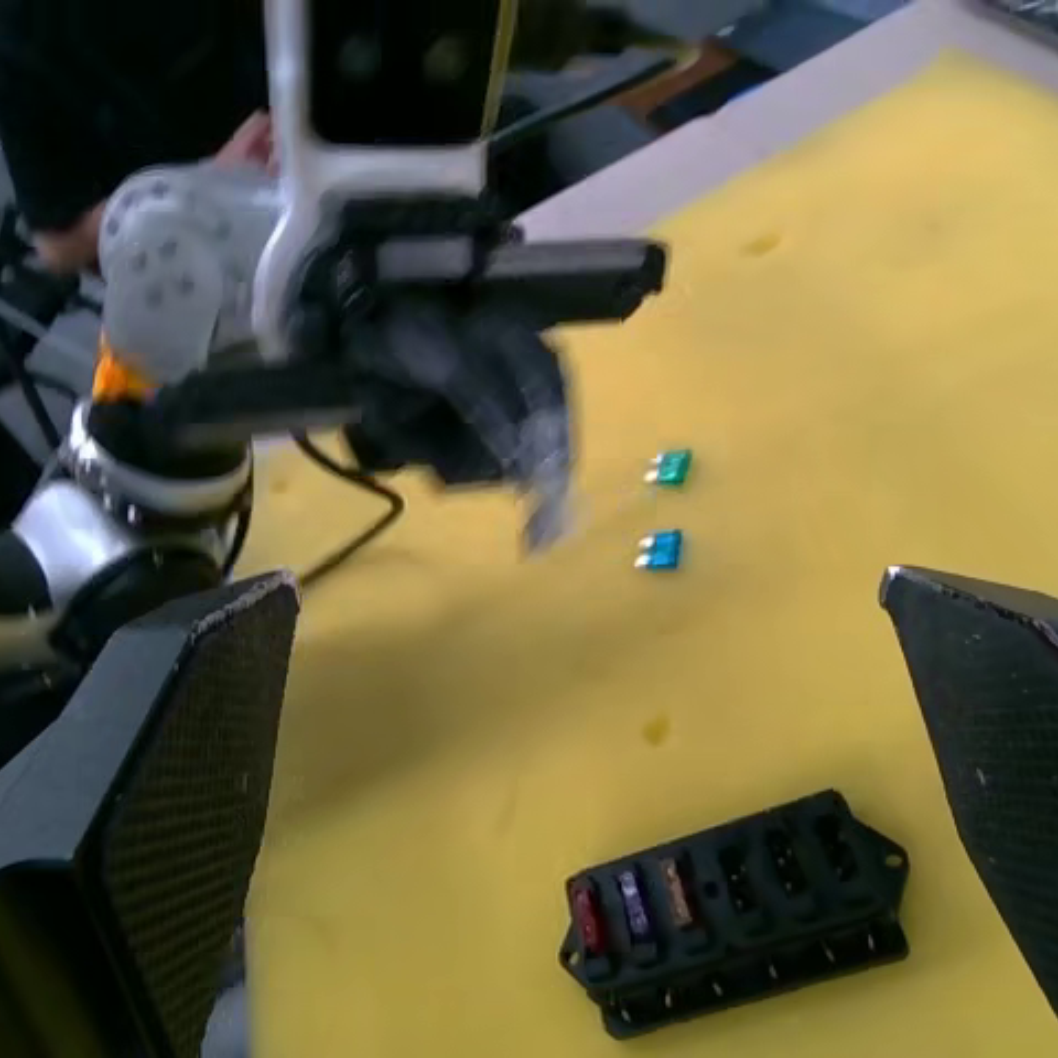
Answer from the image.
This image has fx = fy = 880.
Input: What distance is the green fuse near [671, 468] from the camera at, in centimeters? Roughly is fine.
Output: 39 cm
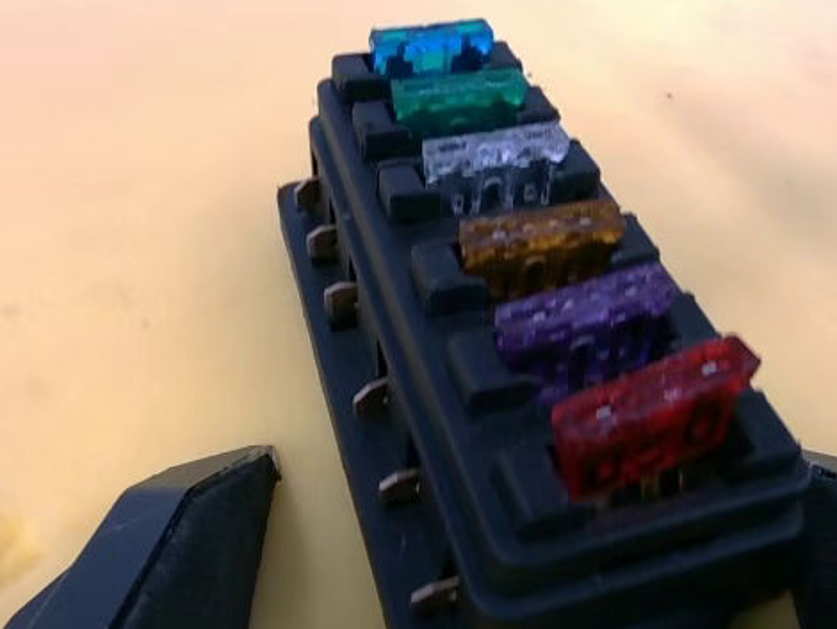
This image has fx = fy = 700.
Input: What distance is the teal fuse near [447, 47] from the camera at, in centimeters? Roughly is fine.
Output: 12 cm
